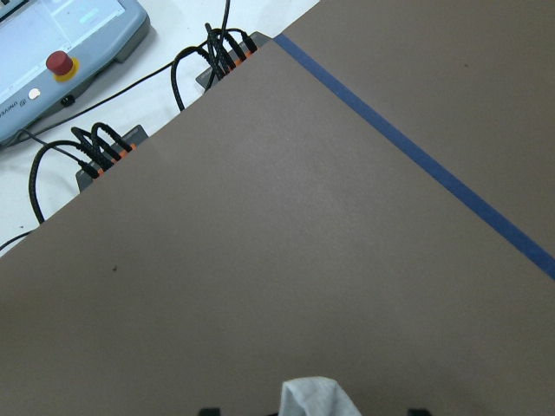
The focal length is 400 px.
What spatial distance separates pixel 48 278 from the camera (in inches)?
12.13

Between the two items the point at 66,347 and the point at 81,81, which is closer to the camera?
the point at 66,347

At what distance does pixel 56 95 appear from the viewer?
1.608 ft

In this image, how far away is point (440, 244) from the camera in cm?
24.9

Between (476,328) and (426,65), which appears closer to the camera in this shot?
(476,328)

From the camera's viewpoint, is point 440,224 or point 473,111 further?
point 473,111

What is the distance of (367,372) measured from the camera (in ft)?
0.759

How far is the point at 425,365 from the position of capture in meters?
0.226

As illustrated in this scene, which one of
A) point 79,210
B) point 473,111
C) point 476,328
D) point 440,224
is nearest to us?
point 476,328

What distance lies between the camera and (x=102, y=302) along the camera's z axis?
29.0 centimetres

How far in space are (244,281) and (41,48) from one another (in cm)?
47.1

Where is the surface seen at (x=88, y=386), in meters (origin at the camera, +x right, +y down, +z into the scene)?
(-0.127, 0.120, 0.268)

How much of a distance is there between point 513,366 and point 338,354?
94mm

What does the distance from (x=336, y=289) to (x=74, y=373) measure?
0.616 ft

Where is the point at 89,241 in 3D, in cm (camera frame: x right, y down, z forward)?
(-14.7, 2.7, 31.2)

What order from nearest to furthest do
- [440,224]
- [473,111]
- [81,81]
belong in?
[440,224] < [473,111] < [81,81]

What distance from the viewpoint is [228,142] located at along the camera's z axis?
1.040 feet

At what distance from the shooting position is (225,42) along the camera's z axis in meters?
0.463

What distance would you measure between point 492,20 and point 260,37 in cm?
24.7

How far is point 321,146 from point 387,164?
0.162 ft

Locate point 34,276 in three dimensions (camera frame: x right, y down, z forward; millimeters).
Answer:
(-190, 55, 312)

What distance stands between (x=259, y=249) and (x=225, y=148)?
0.089m

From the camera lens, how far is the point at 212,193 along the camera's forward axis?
0.993 feet
